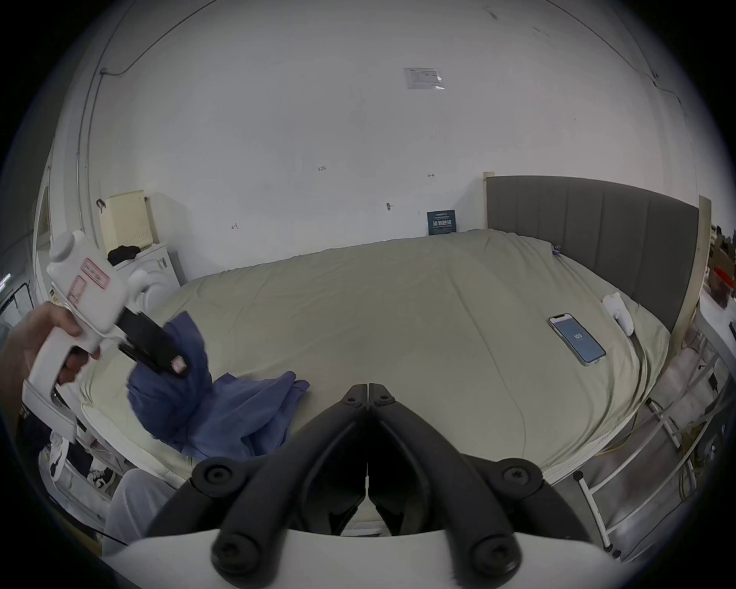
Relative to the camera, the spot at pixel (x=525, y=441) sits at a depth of 185 mm.
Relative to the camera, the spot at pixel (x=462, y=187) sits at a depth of 1127 mm.
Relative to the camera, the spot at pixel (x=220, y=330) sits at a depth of 532 mm.
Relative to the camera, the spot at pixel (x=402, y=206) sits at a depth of 1190 mm.
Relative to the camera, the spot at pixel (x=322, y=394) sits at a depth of 319 mm.
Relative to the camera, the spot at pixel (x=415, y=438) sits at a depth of 64 mm.
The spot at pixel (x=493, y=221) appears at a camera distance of 1033 mm.
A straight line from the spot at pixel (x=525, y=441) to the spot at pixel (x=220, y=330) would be 720 mm long.
